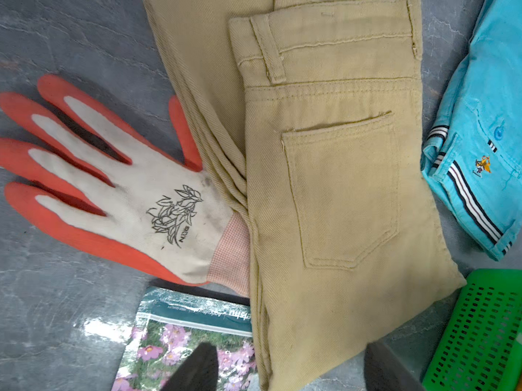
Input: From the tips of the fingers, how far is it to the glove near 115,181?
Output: It's 16.0 centimeters.
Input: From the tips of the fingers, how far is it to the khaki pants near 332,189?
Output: It's 15.1 centimeters.
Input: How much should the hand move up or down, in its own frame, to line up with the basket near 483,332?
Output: The gripper should go 15.7 centimeters down.
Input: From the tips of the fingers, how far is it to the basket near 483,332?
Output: It's 31.2 centimeters.
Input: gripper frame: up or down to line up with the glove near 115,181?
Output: Shift up.
